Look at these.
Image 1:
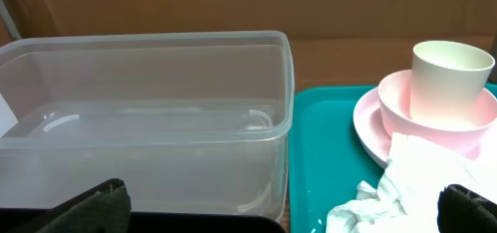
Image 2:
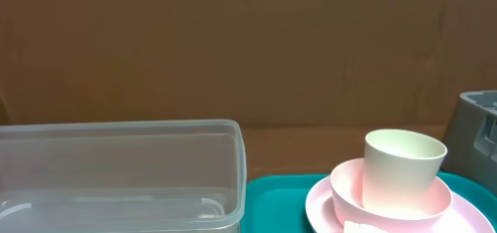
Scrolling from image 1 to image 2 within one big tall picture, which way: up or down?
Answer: up
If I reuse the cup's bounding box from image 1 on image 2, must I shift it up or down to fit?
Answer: down
